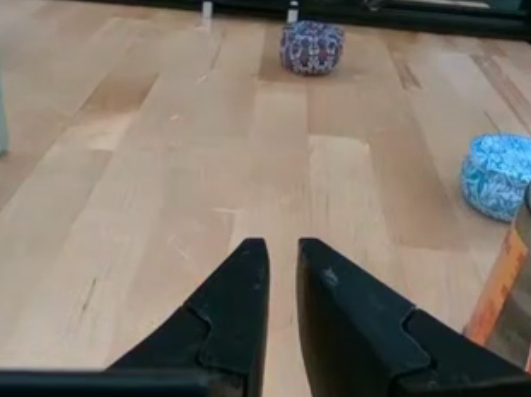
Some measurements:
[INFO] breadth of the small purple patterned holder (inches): 2.2
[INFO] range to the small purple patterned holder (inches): 21.0
